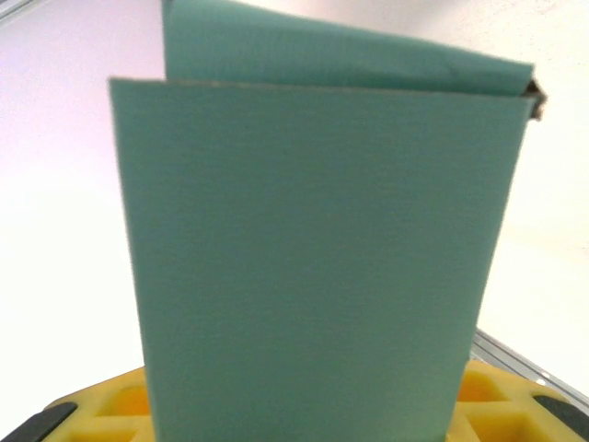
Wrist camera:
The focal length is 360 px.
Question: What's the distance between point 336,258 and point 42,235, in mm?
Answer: around 831 millimeters

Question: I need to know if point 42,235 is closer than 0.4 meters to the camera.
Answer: no

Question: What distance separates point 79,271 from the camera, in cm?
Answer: around 74.5 centimeters

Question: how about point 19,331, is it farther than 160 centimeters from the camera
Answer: no

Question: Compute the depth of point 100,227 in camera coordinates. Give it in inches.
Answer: around 28.6 inches

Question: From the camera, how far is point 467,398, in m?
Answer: around 0.066 meters

